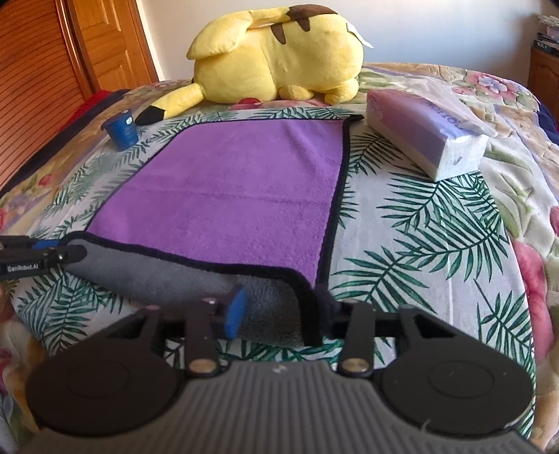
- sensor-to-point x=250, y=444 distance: 1.3 in.
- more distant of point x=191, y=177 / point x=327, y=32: Point x=327, y=32.
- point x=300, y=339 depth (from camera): 5.2 in.
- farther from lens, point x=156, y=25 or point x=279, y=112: Point x=156, y=25.
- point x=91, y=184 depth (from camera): 13.7 in.
